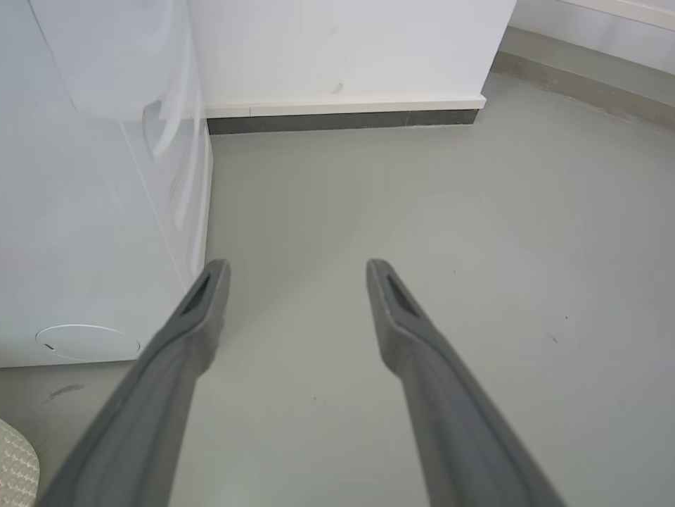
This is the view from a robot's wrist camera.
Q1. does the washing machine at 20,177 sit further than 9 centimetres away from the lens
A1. Yep.

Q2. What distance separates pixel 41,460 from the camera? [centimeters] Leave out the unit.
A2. 37.6

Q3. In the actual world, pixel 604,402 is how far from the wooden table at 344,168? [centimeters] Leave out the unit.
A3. No wooden table in this image.

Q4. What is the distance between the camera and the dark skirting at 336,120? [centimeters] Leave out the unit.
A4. 88.2

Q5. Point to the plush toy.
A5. Not found.

